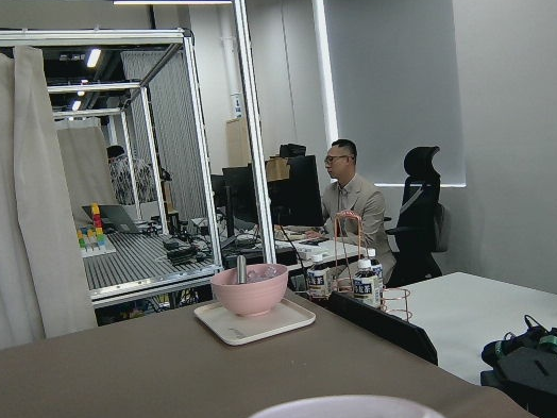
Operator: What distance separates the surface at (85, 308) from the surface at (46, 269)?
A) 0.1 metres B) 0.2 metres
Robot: B
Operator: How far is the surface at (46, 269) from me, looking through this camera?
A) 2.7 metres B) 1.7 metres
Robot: B
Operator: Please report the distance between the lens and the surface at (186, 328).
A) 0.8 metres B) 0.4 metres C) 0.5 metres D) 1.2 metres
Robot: D
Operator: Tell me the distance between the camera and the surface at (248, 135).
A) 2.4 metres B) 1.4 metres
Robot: B
